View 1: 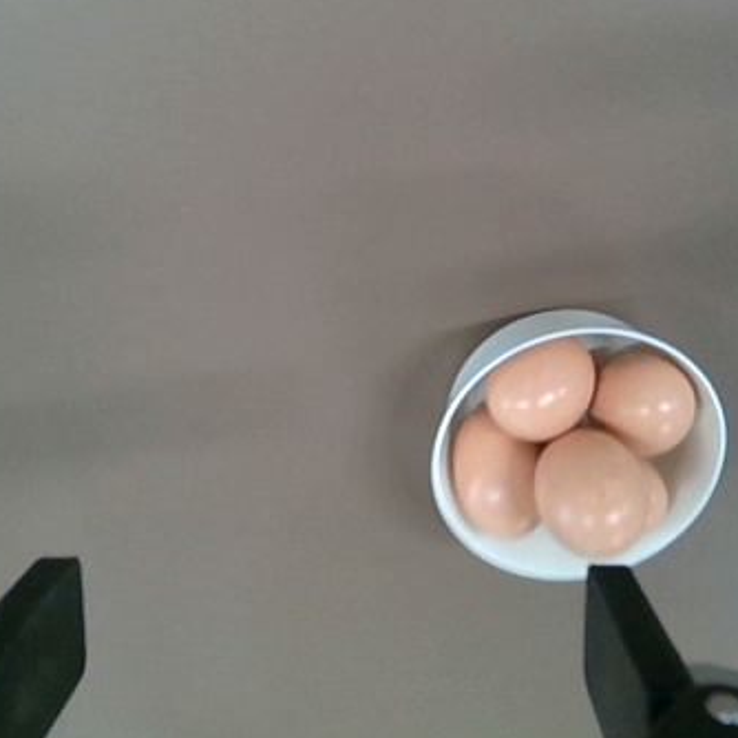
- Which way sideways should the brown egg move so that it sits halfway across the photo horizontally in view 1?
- left
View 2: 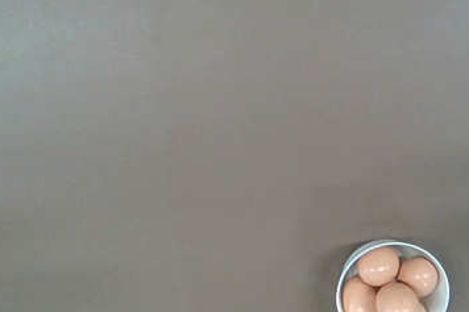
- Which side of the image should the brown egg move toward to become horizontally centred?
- left
